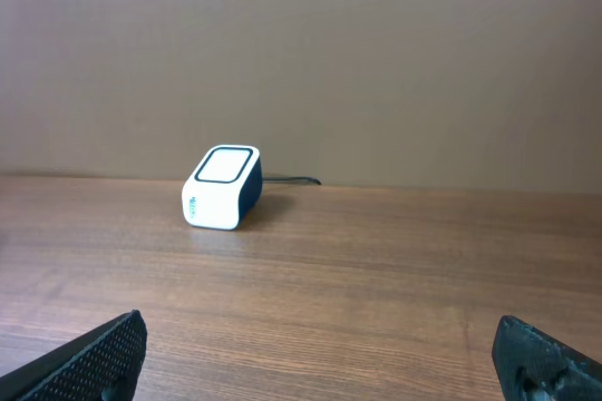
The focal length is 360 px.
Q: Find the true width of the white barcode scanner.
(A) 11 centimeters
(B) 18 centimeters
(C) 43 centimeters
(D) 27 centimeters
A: A
